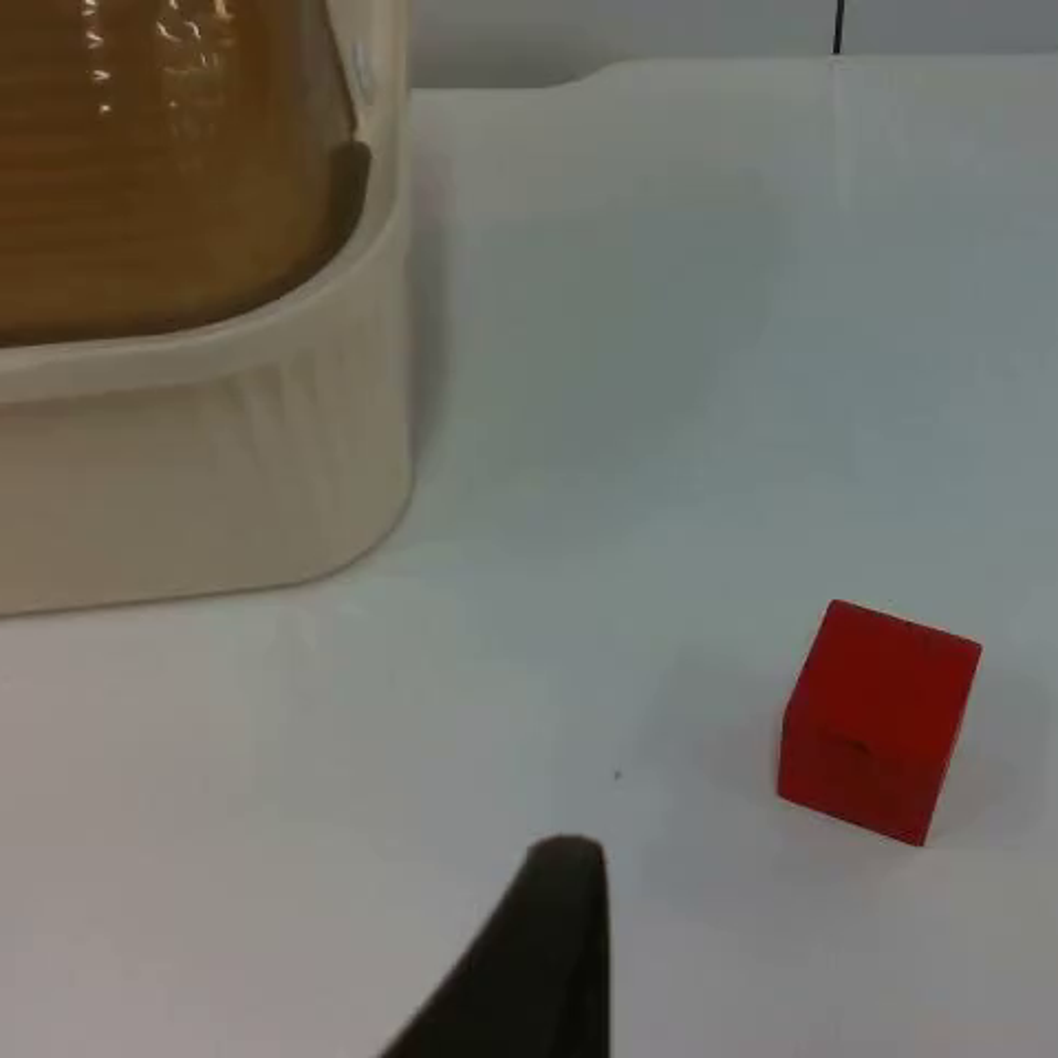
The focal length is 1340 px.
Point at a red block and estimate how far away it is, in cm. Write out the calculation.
Pixel: (878, 724)
Endpoints: (842, 819), (903, 621)
Apparent span = sqrt((903 - 842)**2 + (819 - 621)**2) = 207 px
True span ~ 6.5 cm
Depth = focal length * true span / apparent span = 1340 * 6.5 / 207 = 42.1 cm
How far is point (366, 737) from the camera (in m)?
0.450
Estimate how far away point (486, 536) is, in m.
0.508
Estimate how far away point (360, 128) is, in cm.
44.7
